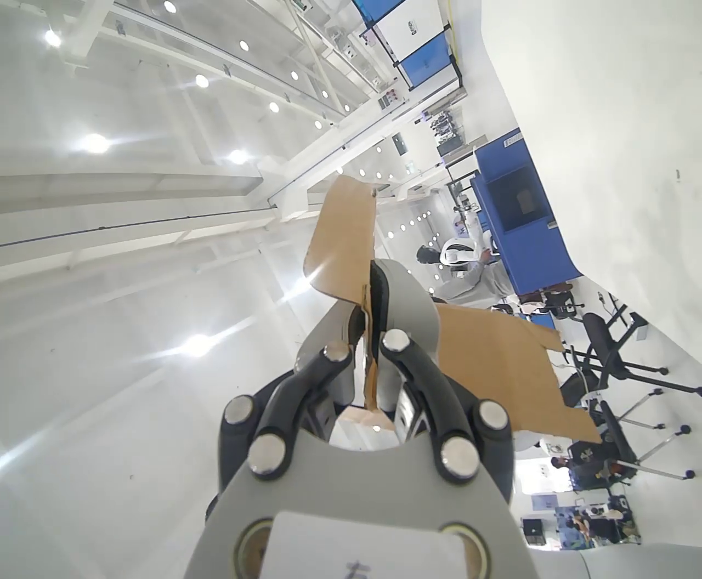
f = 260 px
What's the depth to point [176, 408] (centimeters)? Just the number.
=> 327.1
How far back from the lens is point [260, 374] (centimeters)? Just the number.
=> 417.6
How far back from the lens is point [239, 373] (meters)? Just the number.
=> 3.961
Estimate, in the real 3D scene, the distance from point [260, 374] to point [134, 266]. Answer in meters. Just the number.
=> 2.446
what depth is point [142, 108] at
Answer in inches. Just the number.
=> 136.1
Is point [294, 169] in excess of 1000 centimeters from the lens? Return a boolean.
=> false
